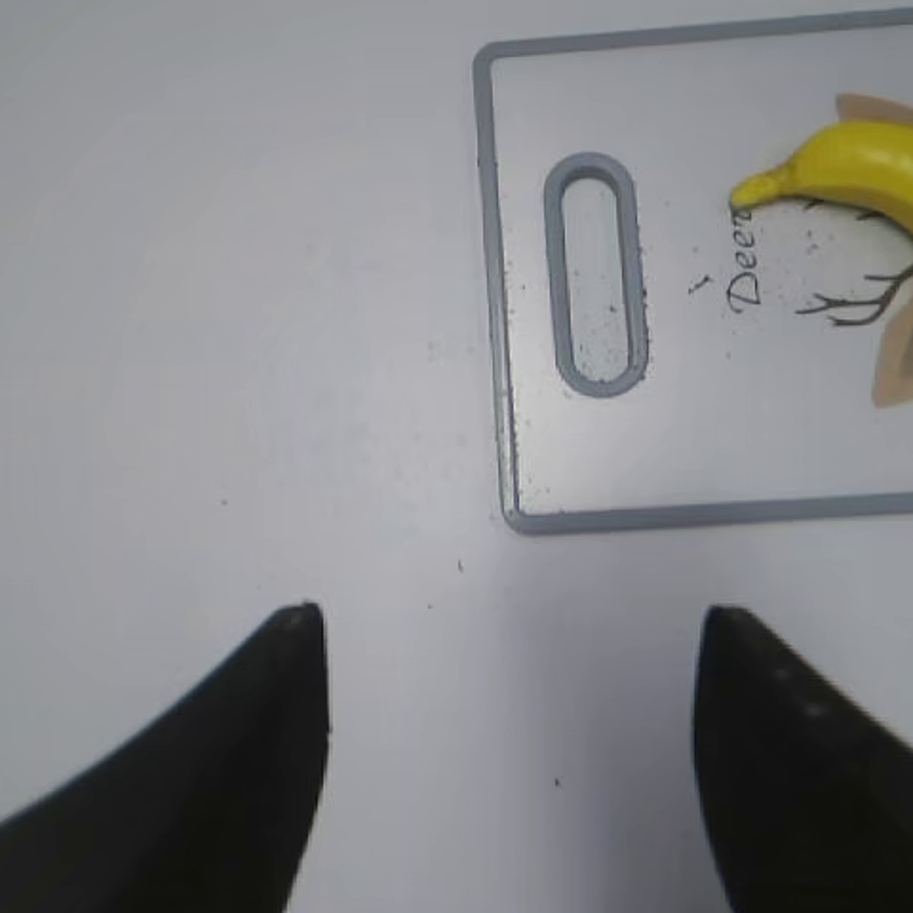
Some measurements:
<question>How far vertically does the banana sit from the gripper's forward line, in the gripper's own frame? I need it in meters. No need to be exact. Number only. Positive means up.</question>
<answer>0.04</answer>
<question>Need to know: does aligning with the grey-rimmed white plastic cutting board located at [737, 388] require a leftward move of the jaws?</question>
<answer>no</answer>
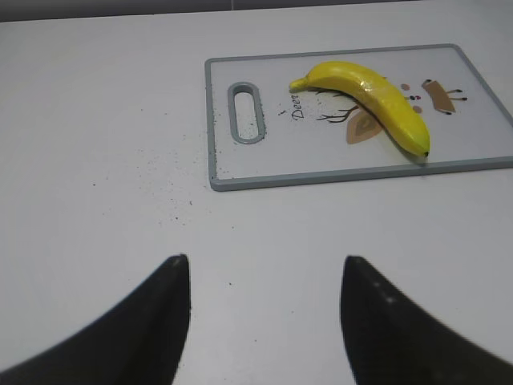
<question>How far vertically does the yellow plastic banana sit from the gripper's forward line, in the gripper's own frame? I need it in meters. No need to be exact. Number only. Use signs: + is up.</question>
<answer>0.02</answer>
<question>Need to know: does aligning with the grey-rimmed white plastic cutting board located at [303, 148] require a leftward move of the jaws?</question>
<answer>no</answer>
